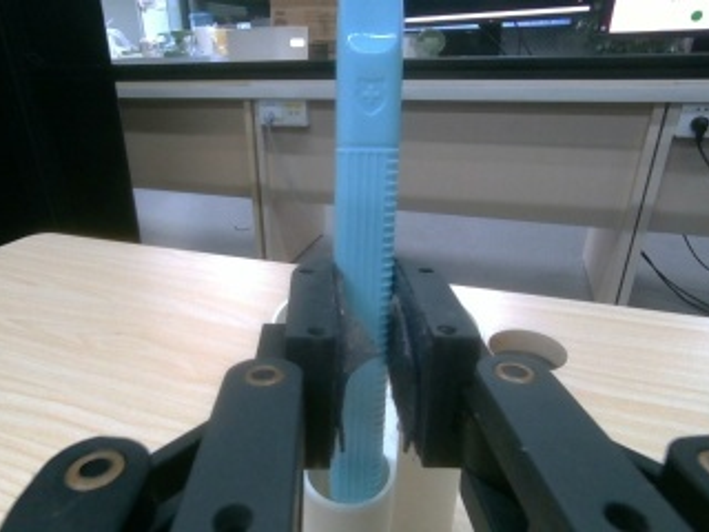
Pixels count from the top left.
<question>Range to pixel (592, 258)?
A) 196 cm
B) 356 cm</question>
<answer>A) 196 cm</answer>
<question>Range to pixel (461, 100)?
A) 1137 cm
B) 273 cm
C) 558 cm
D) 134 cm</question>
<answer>D) 134 cm</answer>
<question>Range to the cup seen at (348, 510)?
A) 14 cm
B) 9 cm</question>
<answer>B) 9 cm</answer>
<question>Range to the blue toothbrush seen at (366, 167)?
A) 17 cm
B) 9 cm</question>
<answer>B) 9 cm</answer>
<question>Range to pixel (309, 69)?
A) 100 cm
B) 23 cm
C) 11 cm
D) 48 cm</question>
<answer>A) 100 cm</answer>
